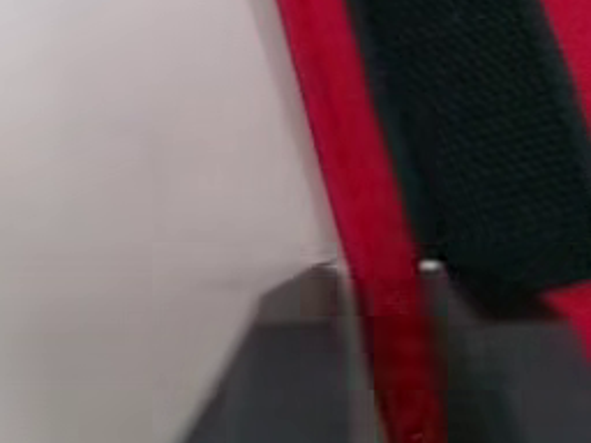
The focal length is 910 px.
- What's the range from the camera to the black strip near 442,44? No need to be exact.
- I'd say 11 centimetres.
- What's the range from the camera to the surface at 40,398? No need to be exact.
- I'd say 10 centimetres.
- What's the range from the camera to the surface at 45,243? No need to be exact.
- I'd say 10 centimetres.
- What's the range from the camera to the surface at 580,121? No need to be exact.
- I'd say 11 centimetres.
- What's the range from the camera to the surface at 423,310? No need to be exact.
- I'd say 9 centimetres.
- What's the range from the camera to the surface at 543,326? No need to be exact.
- I'd say 8 centimetres.
